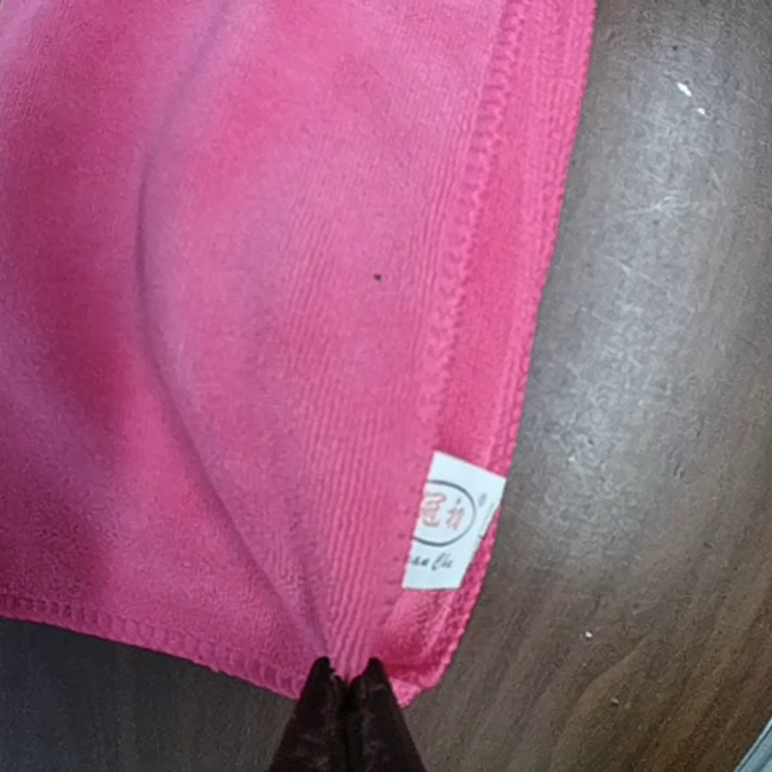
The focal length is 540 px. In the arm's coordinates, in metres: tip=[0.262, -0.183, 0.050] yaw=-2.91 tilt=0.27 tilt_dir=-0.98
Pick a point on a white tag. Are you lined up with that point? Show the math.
White tag: pixel (452, 518)
Going straight down, the gripper lands at: (364, 578)
Error right in the picture ~ 0.019 m
Error up in the picture ~ 0.031 m
Picture right, in the arm's axes = (cos(yaw), sin(yaw)) = (cos(-2.91), sin(-2.91)) = (-0.973, -0.230)
Picture up, in the arm's axes = (-sin(yaw), cos(yaw)) = (0.230, -0.973)
Move = error right * picture right + error up * picture up = 0.019 * (-0.973, -0.230) + 0.031 * (0.230, -0.973) = (-0.011, -0.035) m
Goal = tip + move = (0.262, -0.183) + (-0.011, -0.035) = (0.251, -0.218) m
Length of the move = sqrt((-0.011)**2 + (-0.035)**2) = 0.037 m
Lined up (within 0.02 m)? 0.037 >= 0.02, so no
